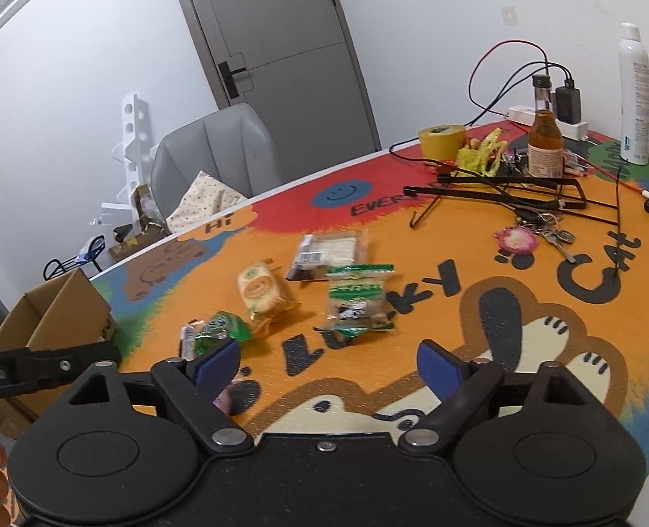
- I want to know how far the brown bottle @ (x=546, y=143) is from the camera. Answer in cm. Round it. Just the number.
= 34
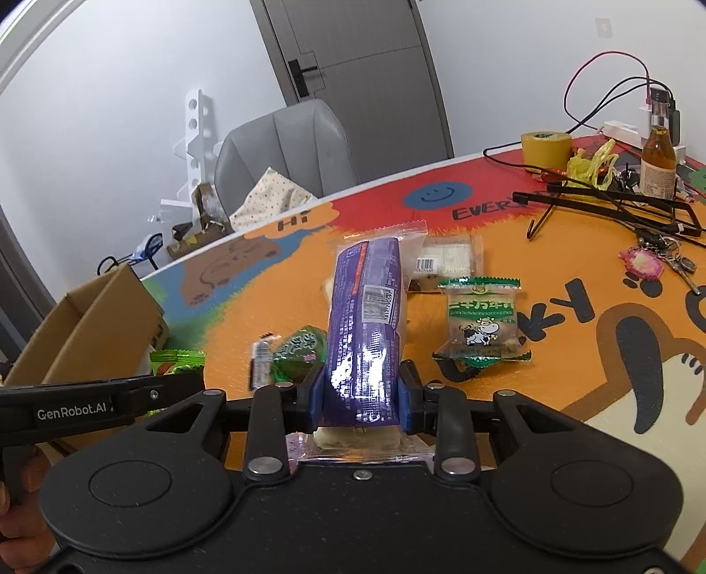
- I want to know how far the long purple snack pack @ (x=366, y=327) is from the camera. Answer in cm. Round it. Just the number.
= 14
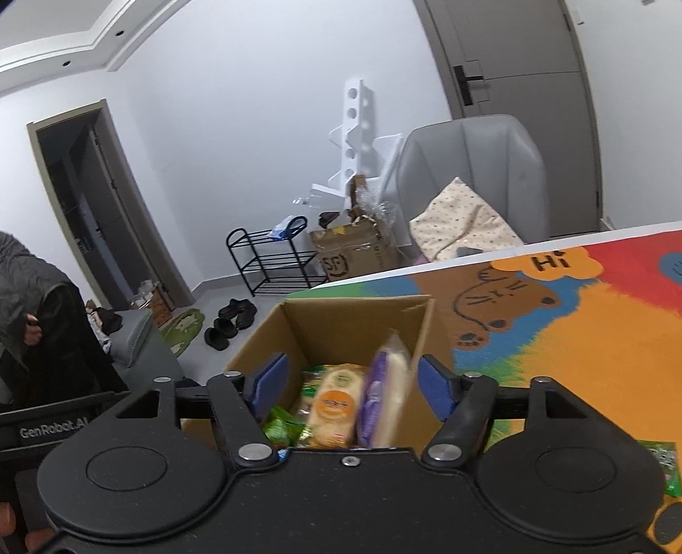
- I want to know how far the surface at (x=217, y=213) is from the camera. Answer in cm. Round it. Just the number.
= 241
